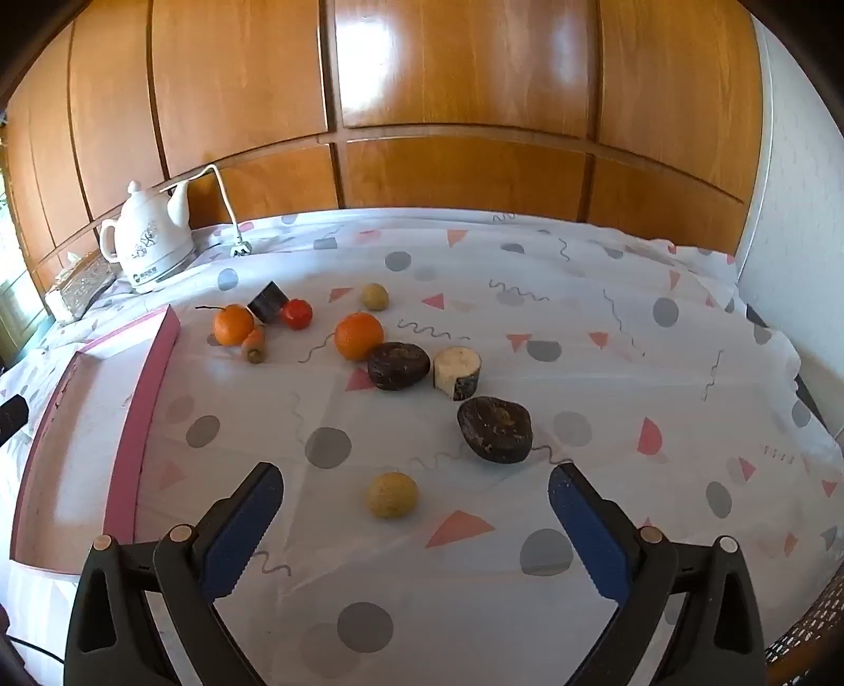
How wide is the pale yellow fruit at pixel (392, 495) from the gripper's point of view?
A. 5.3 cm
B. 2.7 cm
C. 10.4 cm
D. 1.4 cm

B

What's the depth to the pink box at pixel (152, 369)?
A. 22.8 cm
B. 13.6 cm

A

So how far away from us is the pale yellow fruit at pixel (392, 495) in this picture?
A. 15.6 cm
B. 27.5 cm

A

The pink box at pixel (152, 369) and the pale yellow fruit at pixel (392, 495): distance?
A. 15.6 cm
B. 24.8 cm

B

